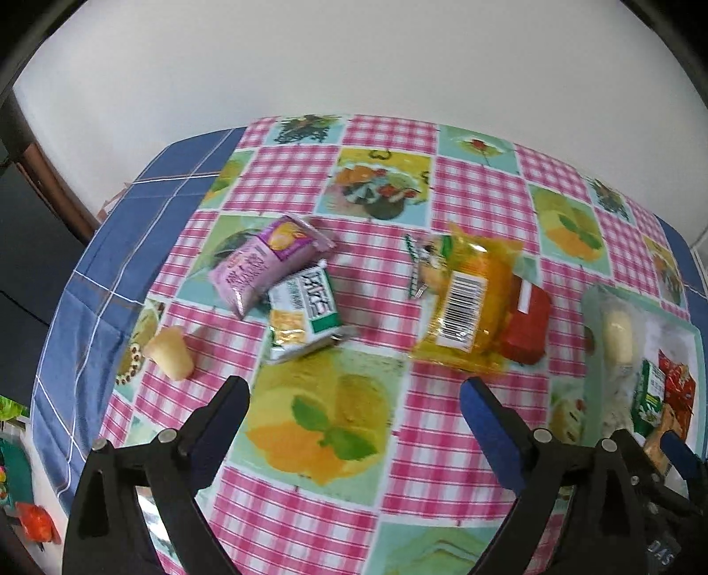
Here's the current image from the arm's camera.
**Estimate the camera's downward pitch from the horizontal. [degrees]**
About 60°

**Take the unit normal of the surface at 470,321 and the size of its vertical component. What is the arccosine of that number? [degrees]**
About 28°

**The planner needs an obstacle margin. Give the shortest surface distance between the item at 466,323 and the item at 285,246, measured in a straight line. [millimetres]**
About 95 mm

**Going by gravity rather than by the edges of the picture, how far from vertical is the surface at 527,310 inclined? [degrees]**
About 87°

